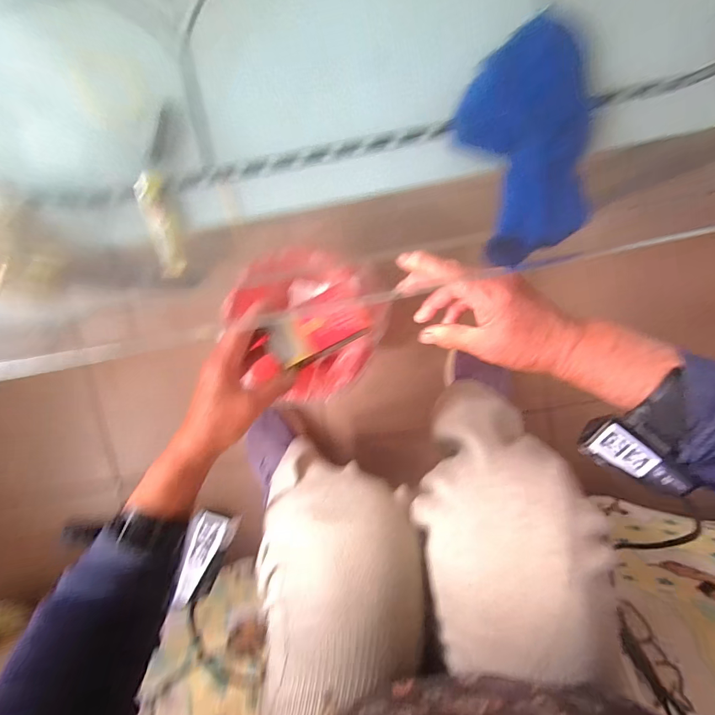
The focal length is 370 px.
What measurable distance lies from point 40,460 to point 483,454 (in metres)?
1.194

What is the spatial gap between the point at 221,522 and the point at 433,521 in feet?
0.562

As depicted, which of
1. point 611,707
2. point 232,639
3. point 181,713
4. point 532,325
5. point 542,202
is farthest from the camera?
point 232,639

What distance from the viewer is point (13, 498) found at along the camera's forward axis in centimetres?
94.8

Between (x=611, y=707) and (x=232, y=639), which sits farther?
(x=232, y=639)

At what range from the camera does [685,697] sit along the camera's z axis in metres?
0.371

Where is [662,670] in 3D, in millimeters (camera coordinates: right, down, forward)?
(315, 322, 379)

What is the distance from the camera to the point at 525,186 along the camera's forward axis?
316 mm

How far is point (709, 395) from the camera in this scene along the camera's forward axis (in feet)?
0.775

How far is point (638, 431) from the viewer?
0.903 ft

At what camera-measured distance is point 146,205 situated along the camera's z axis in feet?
1.048

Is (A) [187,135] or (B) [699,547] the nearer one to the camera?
(A) [187,135]

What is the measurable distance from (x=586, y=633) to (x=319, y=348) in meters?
0.279

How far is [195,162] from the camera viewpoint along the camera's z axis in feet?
1.090

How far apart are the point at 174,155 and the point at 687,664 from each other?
704 millimetres

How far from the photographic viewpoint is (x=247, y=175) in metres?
0.328

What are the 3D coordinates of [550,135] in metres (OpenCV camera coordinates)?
(0.157, -0.180, 0.297)

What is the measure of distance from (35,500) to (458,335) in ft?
4.151

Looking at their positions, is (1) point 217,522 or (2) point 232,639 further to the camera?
(2) point 232,639

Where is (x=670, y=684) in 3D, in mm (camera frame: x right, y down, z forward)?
(318, 332, 373)

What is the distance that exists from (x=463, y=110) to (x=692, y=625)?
56.0 centimetres

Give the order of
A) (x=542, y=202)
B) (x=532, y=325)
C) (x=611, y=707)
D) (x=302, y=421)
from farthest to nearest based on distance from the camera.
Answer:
1. (x=302, y=421)
2. (x=542, y=202)
3. (x=532, y=325)
4. (x=611, y=707)

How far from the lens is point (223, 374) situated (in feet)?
1.068
